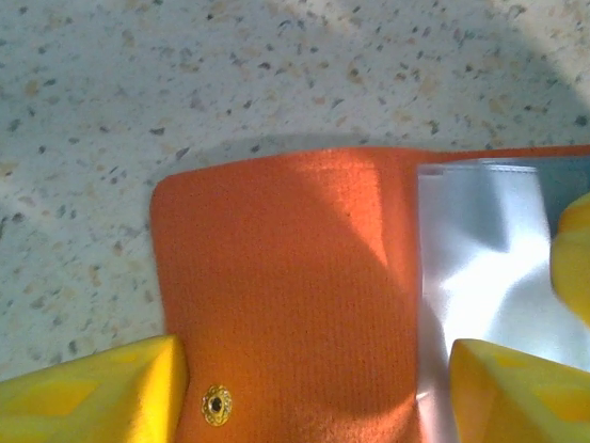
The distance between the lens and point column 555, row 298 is 10.3 cm.
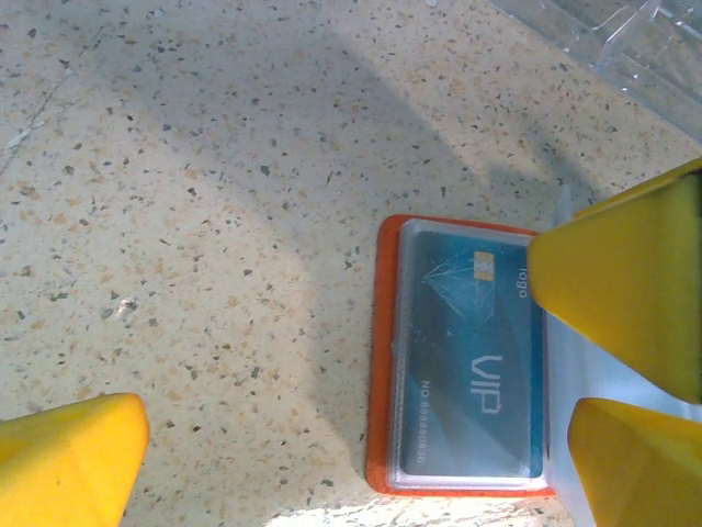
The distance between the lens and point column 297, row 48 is 17.6 cm.
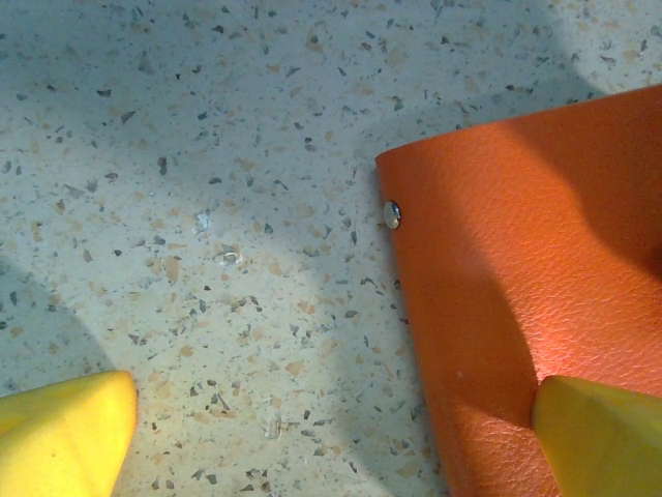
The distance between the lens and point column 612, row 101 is 8.7 cm.
